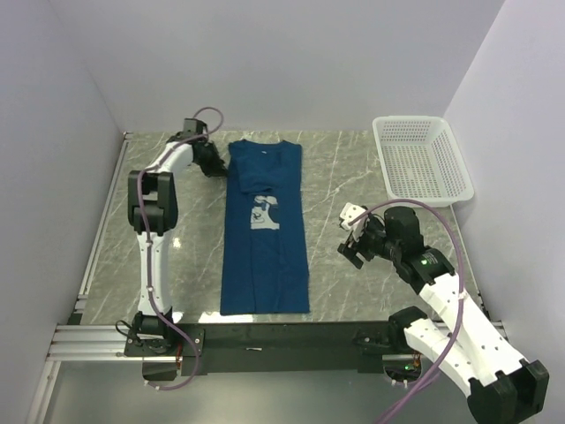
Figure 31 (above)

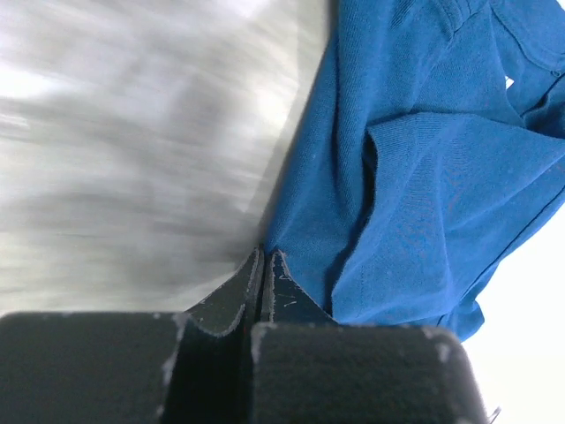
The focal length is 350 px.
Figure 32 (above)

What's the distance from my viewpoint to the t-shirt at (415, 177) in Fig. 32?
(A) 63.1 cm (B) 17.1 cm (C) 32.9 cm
(B) 17.1 cm
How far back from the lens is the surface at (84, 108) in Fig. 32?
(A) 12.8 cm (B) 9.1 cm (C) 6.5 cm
(B) 9.1 cm
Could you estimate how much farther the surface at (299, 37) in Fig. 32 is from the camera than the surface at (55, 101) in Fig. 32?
2.5 cm
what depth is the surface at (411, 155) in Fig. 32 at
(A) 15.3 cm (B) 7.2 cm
(A) 15.3 cm
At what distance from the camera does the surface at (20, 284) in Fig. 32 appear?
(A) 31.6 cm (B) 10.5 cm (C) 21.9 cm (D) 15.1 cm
(B) 10.5 cm
